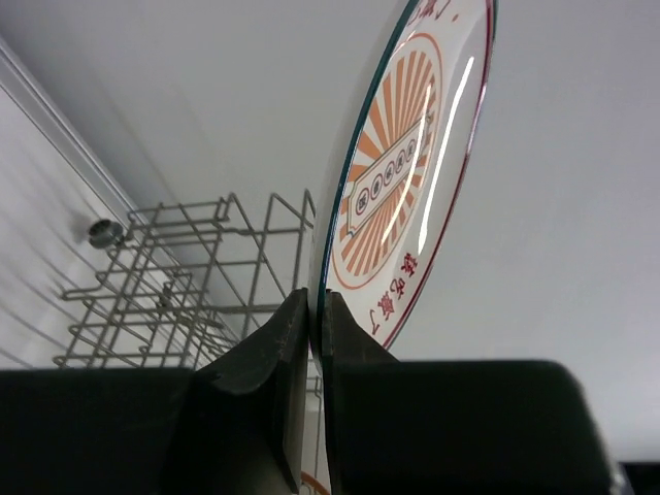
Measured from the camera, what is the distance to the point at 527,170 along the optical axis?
1.569 feet

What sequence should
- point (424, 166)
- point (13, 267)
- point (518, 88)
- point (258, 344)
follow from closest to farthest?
point (258, 344)
point (424, 166)
point (13, 267)
point (518, 88)

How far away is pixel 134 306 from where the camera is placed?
474 mm

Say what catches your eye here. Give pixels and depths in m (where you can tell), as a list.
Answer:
- plate [413,175]: 0.210 m
- dish rack [185,289]

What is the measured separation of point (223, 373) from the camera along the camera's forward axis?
2.84 inches

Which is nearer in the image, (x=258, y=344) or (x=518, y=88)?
(x=258, y=344)

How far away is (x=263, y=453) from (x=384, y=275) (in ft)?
0.527

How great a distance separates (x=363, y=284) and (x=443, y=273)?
0.452 meters

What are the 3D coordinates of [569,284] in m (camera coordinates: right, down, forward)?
(0.369, 0.056, 0.627)

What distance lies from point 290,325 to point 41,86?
0.434m

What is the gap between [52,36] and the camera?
14.80 inches

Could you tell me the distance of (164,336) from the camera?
52.5 cm

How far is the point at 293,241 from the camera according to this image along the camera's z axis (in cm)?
61.1

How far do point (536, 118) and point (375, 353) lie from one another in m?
0.433

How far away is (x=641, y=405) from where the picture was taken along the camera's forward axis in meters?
0.935

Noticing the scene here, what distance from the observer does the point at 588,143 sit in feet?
1.472

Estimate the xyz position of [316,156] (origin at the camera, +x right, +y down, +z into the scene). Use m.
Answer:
(-0.021, -0.110, 0.483)

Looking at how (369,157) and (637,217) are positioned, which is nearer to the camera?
(369,157)
